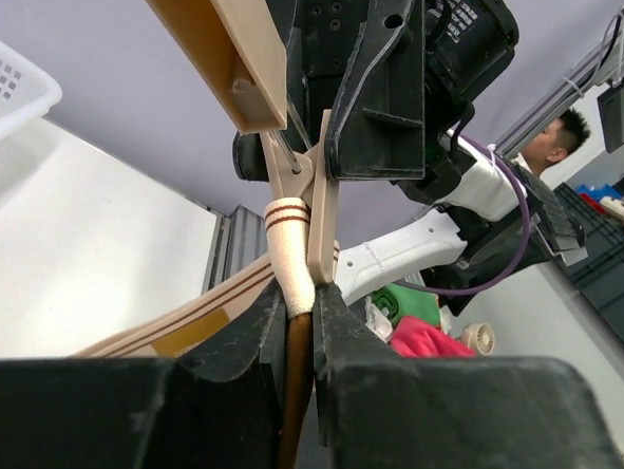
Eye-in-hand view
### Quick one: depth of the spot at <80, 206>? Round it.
It's about 52 centimeters away.

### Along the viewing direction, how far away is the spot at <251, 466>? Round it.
Its depth is about 7 centimeters.

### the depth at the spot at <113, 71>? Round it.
Estimated at 60 centimeters.

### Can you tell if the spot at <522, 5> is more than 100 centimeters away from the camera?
no

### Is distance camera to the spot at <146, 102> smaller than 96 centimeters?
yes

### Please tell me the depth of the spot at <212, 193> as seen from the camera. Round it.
About 73 centimeters.

